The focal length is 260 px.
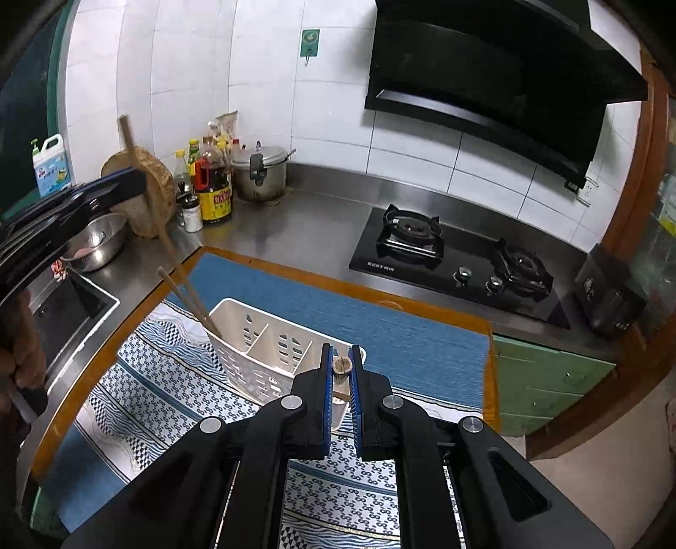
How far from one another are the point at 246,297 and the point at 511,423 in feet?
3.876

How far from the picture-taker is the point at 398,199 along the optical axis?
958mm

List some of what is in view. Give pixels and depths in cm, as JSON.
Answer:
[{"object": "blue patterned cloth", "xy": [169, 380], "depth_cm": 35.3}]

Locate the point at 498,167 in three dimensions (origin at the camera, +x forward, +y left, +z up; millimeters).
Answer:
(767, -612, 452)

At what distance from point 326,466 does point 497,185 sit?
1.038 m

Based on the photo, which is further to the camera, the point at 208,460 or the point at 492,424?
the point at 492,424

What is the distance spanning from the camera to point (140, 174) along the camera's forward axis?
0.113 meters

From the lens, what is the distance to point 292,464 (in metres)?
0.293

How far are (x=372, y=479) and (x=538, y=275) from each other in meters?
0.811

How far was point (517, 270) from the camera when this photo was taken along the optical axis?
714 mm

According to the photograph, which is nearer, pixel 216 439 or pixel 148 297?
pixel 216 439

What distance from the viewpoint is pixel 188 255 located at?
0.648m

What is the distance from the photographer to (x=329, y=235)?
78.4 centimetres

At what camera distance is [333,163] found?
0.961 m

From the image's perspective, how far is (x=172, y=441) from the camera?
283 mm

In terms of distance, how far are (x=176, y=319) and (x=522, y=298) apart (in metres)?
0.920

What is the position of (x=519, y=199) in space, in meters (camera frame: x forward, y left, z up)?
(0.804, -0.729, 0.353)

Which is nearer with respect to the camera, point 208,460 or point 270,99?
point 208,460
